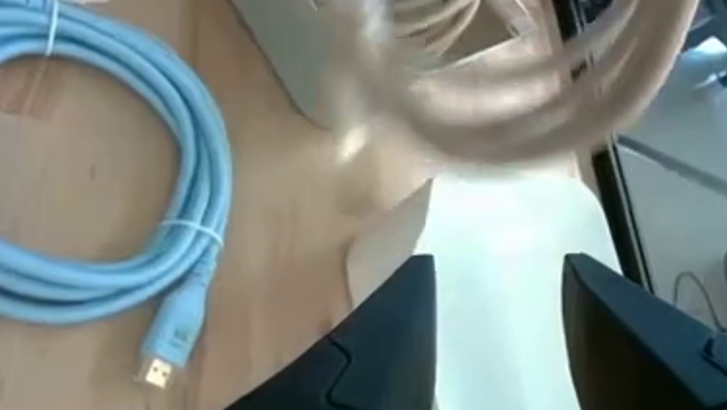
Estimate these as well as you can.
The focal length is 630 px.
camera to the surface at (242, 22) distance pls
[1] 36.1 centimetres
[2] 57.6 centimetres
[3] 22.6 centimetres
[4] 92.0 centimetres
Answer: 1
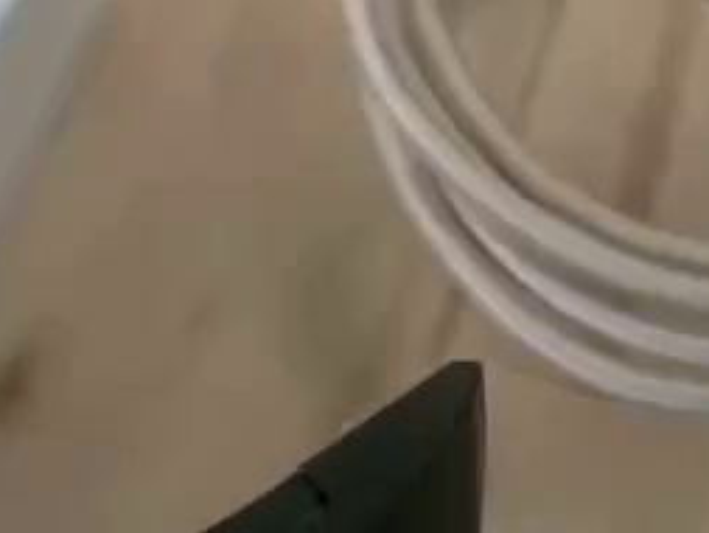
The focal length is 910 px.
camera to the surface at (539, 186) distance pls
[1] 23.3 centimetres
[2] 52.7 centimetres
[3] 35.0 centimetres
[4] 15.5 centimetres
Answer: 4
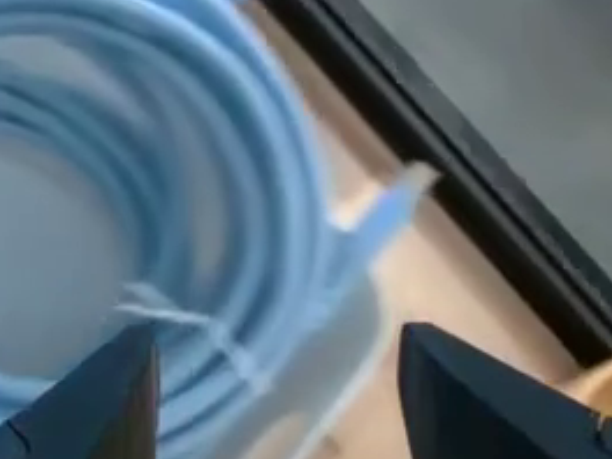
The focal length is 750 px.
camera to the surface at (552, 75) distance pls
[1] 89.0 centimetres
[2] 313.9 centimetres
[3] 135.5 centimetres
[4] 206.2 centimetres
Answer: 4
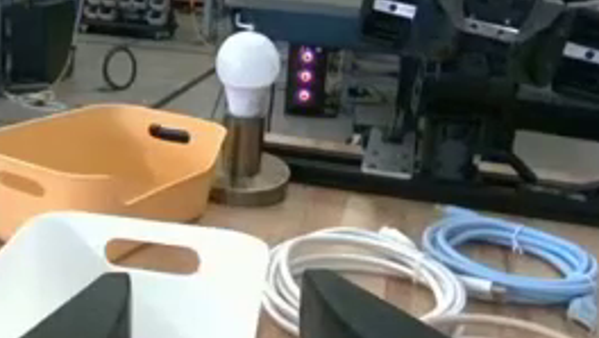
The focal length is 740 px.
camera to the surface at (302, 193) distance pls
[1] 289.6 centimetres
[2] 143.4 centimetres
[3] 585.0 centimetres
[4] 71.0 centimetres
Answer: 4
